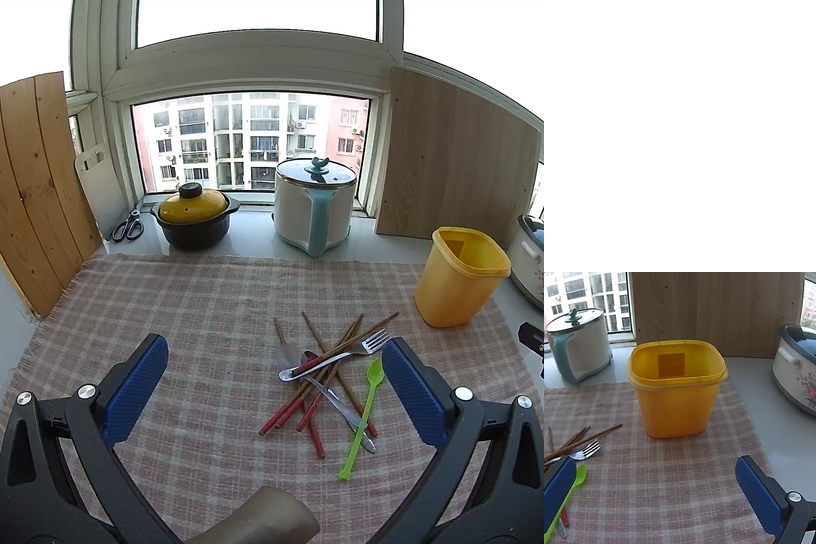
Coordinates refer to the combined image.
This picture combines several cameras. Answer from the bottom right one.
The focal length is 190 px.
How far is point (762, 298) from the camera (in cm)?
43.6
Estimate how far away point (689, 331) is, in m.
0.508
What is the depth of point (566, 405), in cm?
41.6
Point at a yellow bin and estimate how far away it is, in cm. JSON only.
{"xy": [675, 406], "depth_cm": 27.8}
